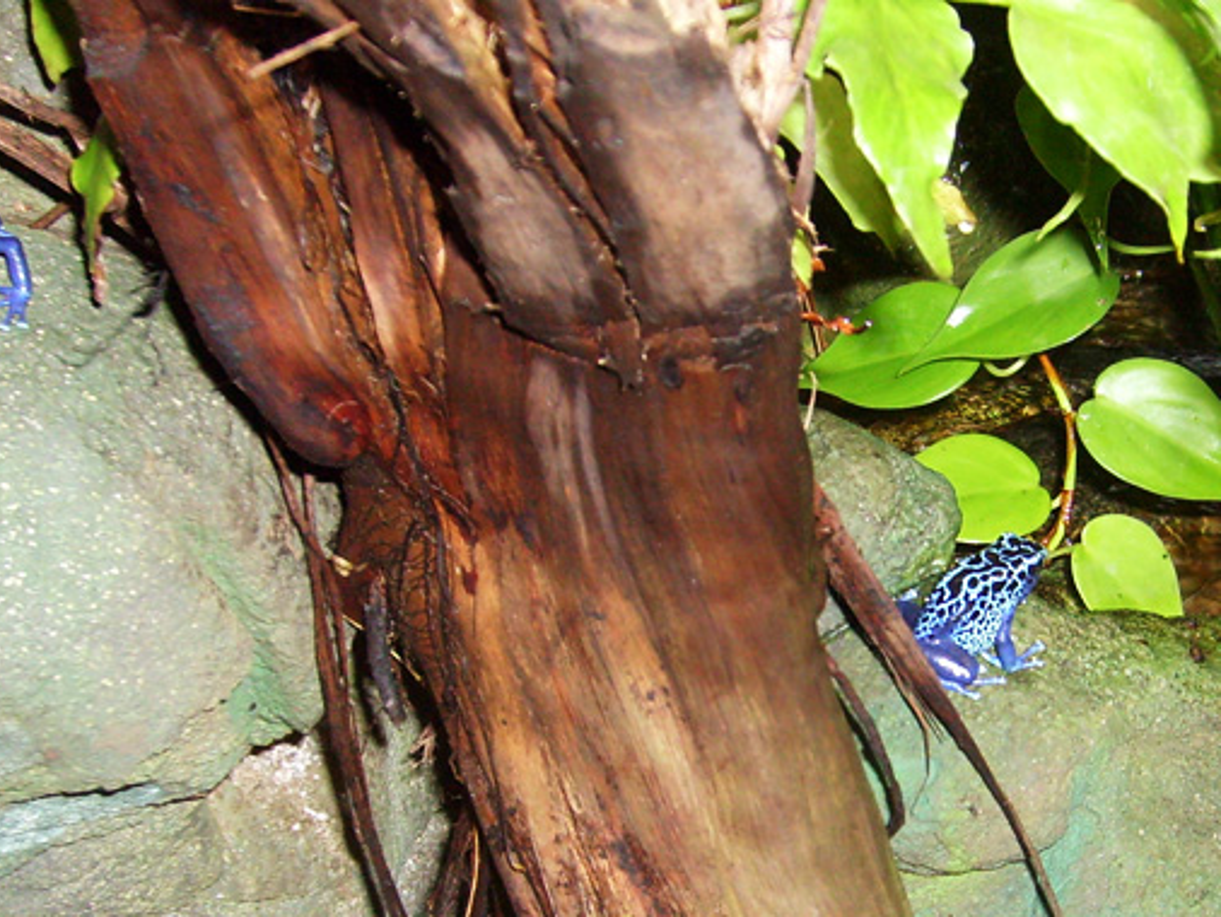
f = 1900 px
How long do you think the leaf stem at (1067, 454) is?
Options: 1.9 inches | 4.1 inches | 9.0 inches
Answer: 1.9 inches
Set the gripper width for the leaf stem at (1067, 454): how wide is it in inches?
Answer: 0.1 inches
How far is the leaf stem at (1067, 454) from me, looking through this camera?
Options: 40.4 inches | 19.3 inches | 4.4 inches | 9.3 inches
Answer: 19.3 inches
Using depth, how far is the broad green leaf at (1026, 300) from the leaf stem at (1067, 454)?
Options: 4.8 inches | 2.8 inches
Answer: 2.8 inches
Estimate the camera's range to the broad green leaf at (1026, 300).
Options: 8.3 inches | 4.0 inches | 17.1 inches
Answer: 17.1 inches
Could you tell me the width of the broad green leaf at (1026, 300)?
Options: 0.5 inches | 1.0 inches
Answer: 1.0 inches
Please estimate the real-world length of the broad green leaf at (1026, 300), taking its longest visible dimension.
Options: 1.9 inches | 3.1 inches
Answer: 1.9 inches
